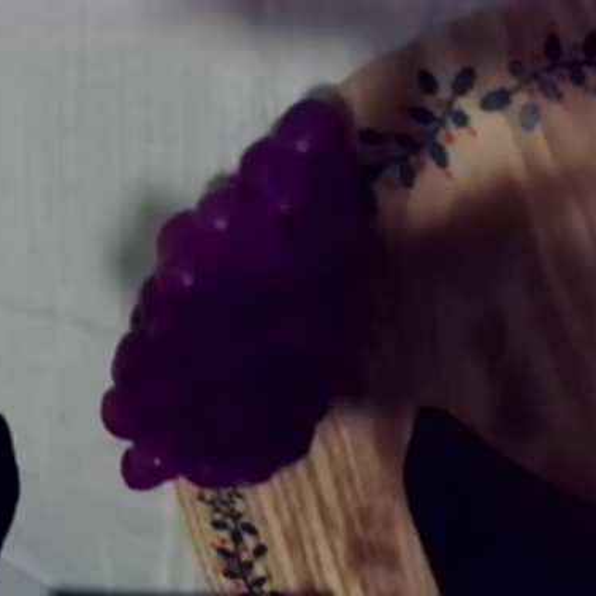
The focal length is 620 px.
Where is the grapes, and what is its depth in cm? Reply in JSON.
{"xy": [240, 333], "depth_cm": 15.2}
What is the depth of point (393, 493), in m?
0.196
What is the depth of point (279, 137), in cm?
14.3
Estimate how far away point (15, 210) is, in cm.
25.1
